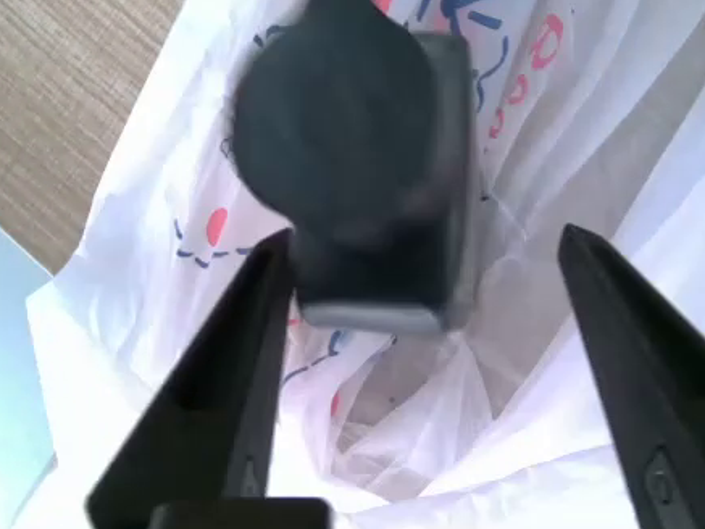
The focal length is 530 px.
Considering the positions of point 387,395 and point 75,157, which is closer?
point 387,395

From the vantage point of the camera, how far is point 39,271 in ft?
0.772

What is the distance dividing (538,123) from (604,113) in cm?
2.1

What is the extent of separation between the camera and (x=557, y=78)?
0.172 meters

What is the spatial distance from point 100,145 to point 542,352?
19.8 cm

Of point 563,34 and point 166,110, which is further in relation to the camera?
point 166,110

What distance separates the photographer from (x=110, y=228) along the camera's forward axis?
223 millimetres

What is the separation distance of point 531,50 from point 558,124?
26mm

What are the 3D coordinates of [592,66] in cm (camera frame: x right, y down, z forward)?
(7.9, -6.5, 17.0)

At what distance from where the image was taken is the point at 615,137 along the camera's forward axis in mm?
170

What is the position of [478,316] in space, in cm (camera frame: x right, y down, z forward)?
(4.4, 1.8, 18.3)

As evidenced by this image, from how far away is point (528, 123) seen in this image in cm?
17.4

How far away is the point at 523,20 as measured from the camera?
0.174 meters

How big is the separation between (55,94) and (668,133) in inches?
9.56

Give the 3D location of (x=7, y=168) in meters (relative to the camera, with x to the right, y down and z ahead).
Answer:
(-0.151, -0.042, 0.239)

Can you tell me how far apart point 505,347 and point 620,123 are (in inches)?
3.31

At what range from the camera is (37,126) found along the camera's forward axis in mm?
236

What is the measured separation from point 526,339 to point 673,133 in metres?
0.082

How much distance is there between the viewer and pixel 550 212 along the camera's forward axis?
0.578 feet

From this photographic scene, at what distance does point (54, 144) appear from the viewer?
0.235m

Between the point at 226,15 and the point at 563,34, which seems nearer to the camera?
the point at 563,34
